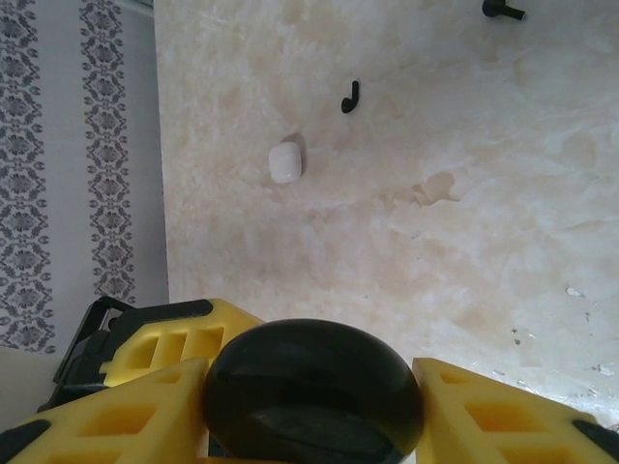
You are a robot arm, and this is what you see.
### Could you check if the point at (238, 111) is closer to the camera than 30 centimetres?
Nope

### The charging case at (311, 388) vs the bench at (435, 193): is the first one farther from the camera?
Nope

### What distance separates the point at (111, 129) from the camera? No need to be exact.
69 centimetres

